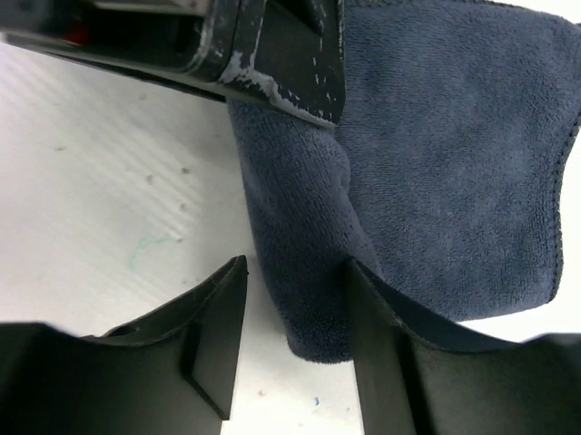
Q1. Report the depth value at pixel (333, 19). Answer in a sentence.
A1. The picture puts pixel (333, 19) at a depth of 4.0 inches.

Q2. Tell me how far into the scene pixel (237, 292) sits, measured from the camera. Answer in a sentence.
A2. The camera's distance to pixel (237, 292) comes out to 4.1 inches.

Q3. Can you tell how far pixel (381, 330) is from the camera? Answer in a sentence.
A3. The scene depth at pixel (381, 330) is 3.0 inches.

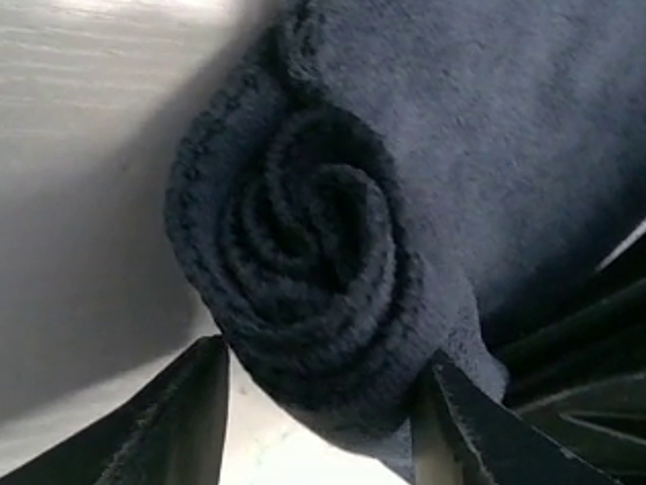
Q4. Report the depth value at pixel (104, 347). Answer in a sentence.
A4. The picture puts pixel (104, 347) at a depth of 5.6 inches.

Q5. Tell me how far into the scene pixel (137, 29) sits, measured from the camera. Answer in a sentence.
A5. The camera's distance to pixel (137, 29) comes out to 4.4 inches.

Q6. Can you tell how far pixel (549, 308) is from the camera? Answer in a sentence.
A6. The scene depth at pixel (549, 308) is 8.7 inches.

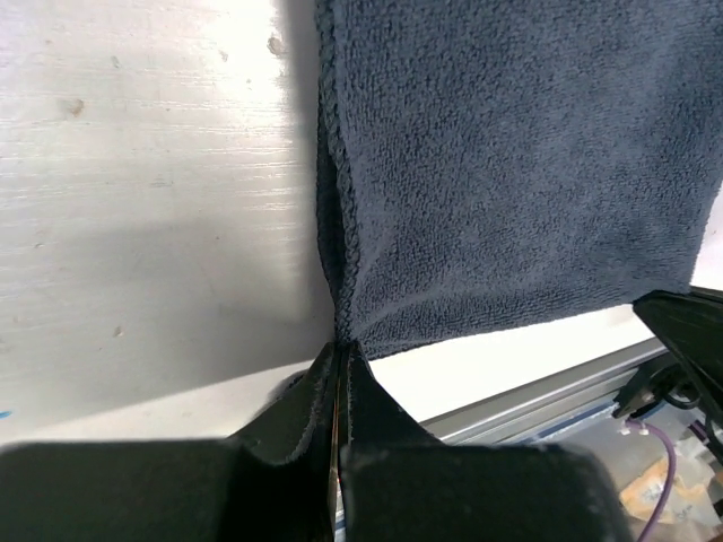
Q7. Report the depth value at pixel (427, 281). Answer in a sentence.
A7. The picture puts pixel (427, 281) at a depth of 5.4 inches.

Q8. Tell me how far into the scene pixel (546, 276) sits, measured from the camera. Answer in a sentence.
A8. The camera's distance to pixel (546, 276) comes out to 6.4 inches.

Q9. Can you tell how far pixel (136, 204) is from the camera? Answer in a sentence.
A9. The scene depth at pixel (136, 204) is 3.6 inches.

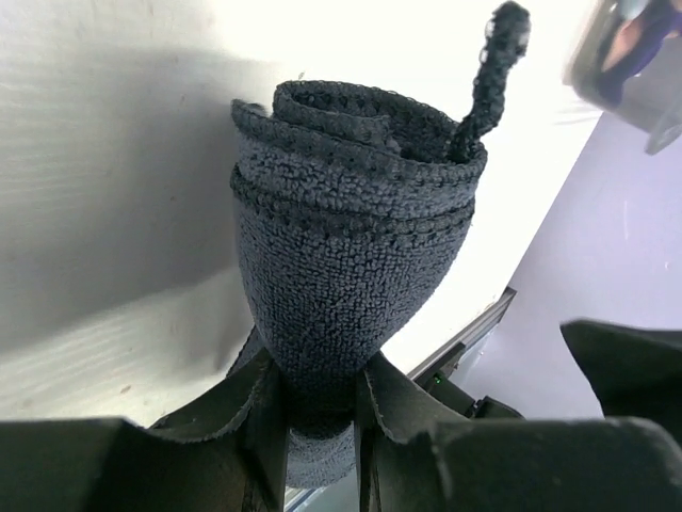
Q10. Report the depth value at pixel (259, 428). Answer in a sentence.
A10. The picture puts pixel (259, 428) at a depth of 3.1 inches.

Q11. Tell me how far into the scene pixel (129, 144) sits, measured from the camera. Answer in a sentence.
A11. The camera's distance to pixel (129, 144) comes out to 4.4 inches.

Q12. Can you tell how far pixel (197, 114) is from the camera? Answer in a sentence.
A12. The scene depth at pixel (197, 114) is 4.8 inches.

